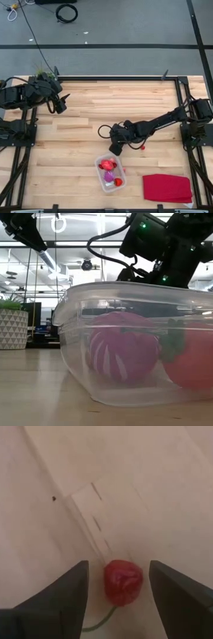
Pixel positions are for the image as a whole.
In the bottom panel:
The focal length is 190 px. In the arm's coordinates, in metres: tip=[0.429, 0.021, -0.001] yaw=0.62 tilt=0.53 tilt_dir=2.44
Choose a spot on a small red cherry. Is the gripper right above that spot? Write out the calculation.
Small red cherry: pixel (123, 581)
Going straight down, the gripper lands at: (122, 566)
Offset right in the image ≈ 0.001 m
Offset up in the image ≈ -0.008 m
Image right, in the arm's axes = (cos(yaw), sin(yaw)) = (cos(0.62), sin(0.62)) = (0.814, 0.581)
Image up, in the arm's axes = (-sin(yaw), cos(yaw)) = (-0.581, 0.814)
Move = offset right * image right + offset up * image up = 0.001 * (0.814, 0.581) + (-0.008) * (-0.581, 0.814) = (0.005, -0.006) m
Target = tip + move = (0.429, 0.021) + (0.005, -0.006) = (0.434, 0.015) m
Distance to move = sqrt(0.005^2 + (-0.006)^2) = 0.008 m
Lined up (within 0.02 m)? 0.008 < 0.02, so yes
